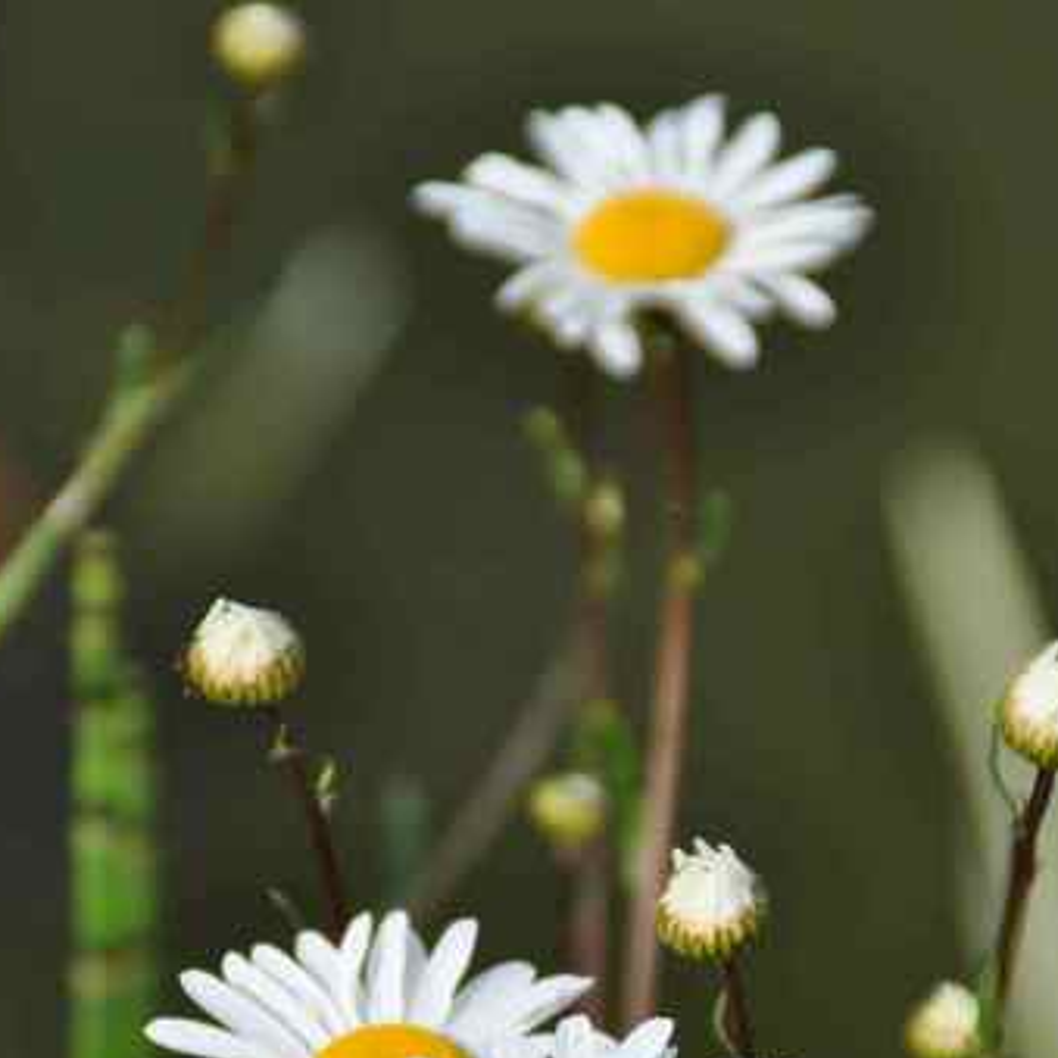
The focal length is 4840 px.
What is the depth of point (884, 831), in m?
0.812
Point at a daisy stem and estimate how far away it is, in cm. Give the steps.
Position in the image: (669, 669)
Edges: (644, 1018), (681, 344)
Size in pixels = √((681 − 644)² + (1018 − 344)²) = 675 px
True size ≈ 7.4 cm
Distance = focal length × true size / size in pixels = 4840 × 7.4 / 675 = 53.1 cm
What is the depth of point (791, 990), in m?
0.783
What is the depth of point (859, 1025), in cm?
78.0
